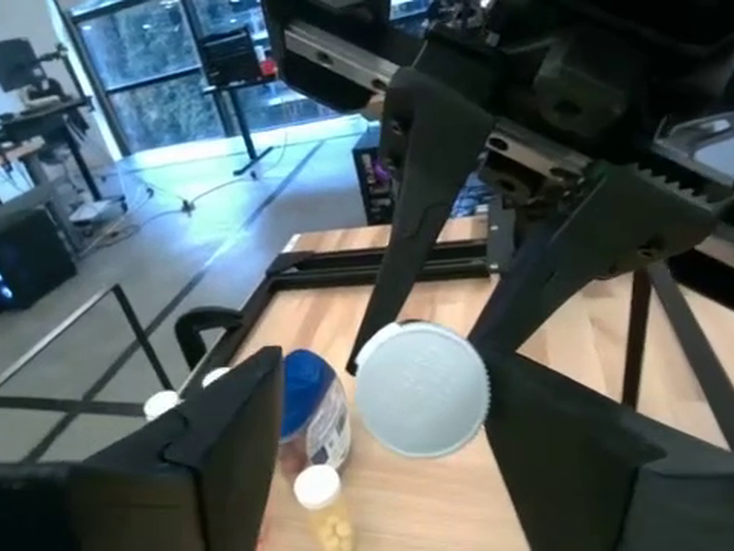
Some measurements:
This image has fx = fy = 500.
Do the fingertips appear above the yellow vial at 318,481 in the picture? Yes.
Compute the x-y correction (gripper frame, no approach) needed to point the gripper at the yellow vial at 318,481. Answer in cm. 1.8 centimeters to the left and 15.4 centimeters down.
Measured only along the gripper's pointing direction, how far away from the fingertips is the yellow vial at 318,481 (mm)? About 136 millimeters.
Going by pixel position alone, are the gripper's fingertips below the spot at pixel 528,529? No.
